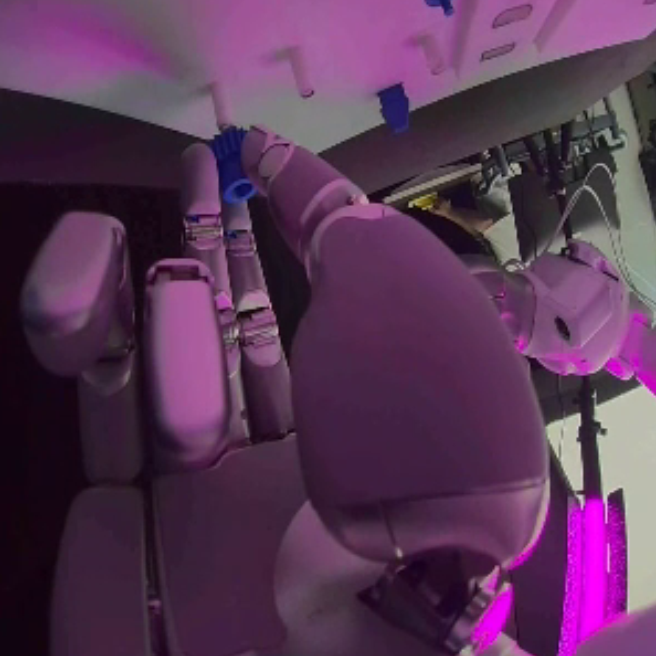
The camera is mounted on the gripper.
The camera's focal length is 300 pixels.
Tell me how far into the scene pixel <411, 142> sits, measured from the camera. Measure in m. Tell me briefly.

About 0.329 m.

Tell me how far into the scene pixel <102, 47> sits, measured from the camera. Measure in m. Tell me briefly.

About 0.063 m.

Tell me how far into the scene pixel <230, 100> sits, measured from the camera. Measure in m. Tell me briefly.

About 0.131 m.

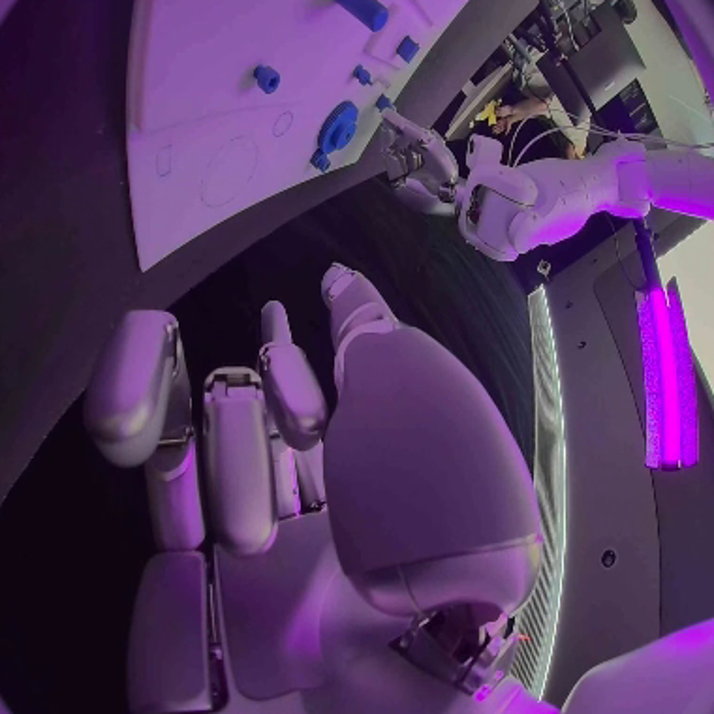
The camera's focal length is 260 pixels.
Tell me how far into the scene pixel <564, 269> sits, measured from the camera. Measure in m. Tell me briefly.

About 2.262 m.

Tell me how far into the scene pixel <265, 158> sits, measured from the camera. Measure in m. Tell me briefly.

About 0.209 m.

Tell me how far into the scene pixel <186, 153> sits, measured from the camera. Measure in m. Tell me briefly.

About 0.128 m.

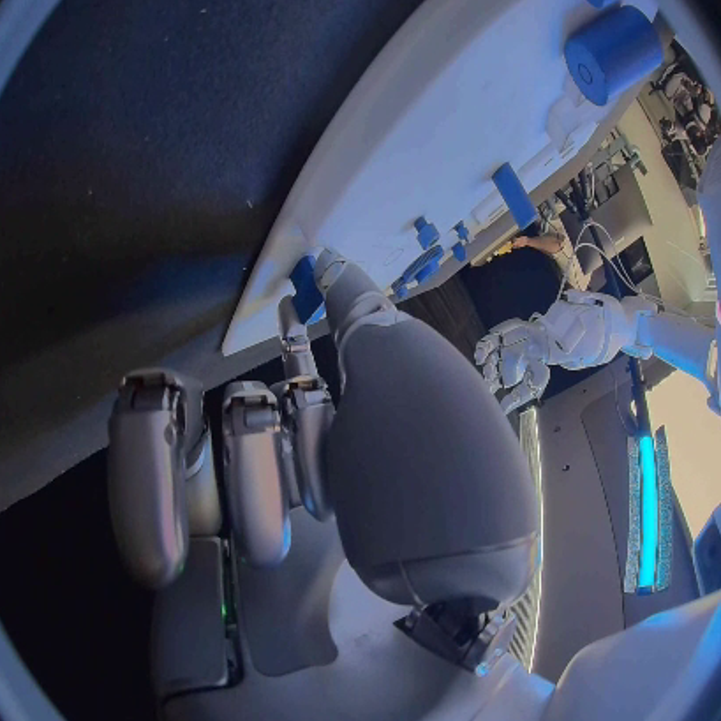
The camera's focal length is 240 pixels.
Tell me how far into the scene pixel <386, 185> sits, measured from the camera. Measure in m. Tell me briefly.

About 0.083 m.

Tell me how far into the scene pixel <219, 311> sits, measured from the camera. Measure in m. Tell me briefly.

About 0.120 m.

Tell me how far into the scene pixel <411, 231> sits, measured from the camera. Measure in m. Tell me briefly.

About 0.145 m.

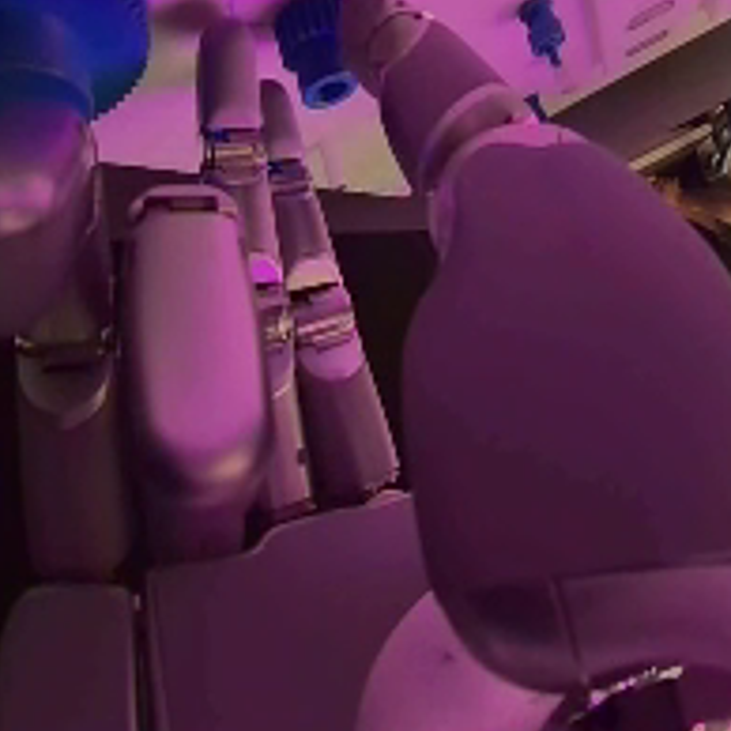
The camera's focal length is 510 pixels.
Tell me how far into the scene pixel <574, 96> sits, measured from the camera. Measure in m. Tell me briefly.

About 0.276 m.

Tell me how far into the scene pixel <197, 39> sits, measured from the camera. Measure in m. Tell me briefly.

About 0.116 m.

Tell me how far into the scene pixel <582, 20> sits, measured from the camera. Measure in m. Tell me briefly.

About 0.178 m.

